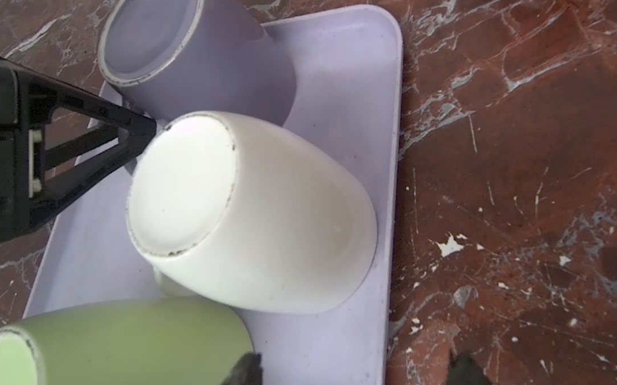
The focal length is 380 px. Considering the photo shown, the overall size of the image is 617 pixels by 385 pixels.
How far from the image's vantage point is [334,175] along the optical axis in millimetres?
180

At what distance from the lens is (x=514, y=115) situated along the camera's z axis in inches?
7.62

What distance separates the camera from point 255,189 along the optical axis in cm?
13.5

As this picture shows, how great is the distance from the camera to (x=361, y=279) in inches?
8.10

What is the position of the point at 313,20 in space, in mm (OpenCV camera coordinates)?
(4, -113, 261)

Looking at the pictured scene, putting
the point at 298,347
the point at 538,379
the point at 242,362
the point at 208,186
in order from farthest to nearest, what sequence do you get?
the point at 298,347 → the point at 538,379 → the point at 208,186 → the point at 242,362

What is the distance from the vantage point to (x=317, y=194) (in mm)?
160

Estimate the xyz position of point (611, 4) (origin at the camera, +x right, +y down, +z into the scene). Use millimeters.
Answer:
(164, -95, 183)

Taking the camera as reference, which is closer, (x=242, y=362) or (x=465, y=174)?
(x=242, y=362)

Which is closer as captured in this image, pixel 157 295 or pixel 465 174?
pixel 465 174

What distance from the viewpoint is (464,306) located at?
0.184 metres

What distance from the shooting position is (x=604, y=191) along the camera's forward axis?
16.7 cm

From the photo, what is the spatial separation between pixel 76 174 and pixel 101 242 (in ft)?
0.424

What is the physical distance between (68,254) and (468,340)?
0.982ft

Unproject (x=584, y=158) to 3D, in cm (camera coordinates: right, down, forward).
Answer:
(13.5, -1.5, 17.3)

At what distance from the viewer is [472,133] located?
0.663 feet

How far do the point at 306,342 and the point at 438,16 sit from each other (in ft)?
0.655

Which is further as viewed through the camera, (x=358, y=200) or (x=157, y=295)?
(x=157, y=295)

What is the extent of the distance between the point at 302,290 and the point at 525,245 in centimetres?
10.8

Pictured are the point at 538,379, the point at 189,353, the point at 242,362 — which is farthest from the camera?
the point at 189,353

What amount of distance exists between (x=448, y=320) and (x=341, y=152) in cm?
10.6

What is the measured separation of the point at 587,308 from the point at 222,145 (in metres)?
0.167

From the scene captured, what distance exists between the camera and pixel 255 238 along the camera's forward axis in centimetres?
13.9
